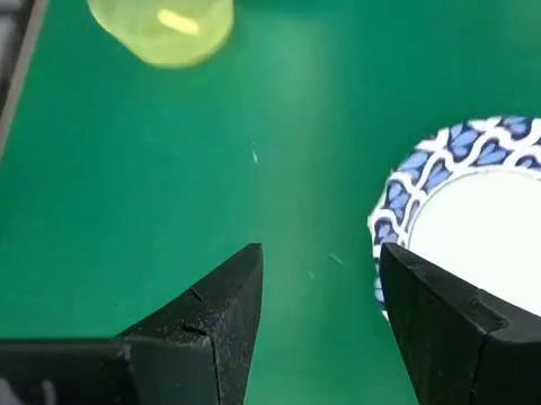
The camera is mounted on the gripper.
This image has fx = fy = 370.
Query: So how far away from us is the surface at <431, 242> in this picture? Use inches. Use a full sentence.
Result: The z-distance from the camera to the surface at <431, 242> is 9 inches.
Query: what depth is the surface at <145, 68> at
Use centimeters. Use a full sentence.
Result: The surface at <145, 68> is at a depth of 34 centimeters.
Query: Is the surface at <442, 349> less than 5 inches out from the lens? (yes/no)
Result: yes
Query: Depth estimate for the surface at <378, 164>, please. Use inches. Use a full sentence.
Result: Measured from the camera, the surface at <378, 164> is 11 inches away.
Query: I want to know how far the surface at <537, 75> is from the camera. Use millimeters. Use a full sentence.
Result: The distance from the camera to the surface at <537, 75> is 278 millimeters.
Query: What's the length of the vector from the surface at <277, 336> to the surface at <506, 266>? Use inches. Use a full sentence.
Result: Measured in 3D, the distance from the surface at <277, 336> to the surface at <506, 266> is 6 inches.
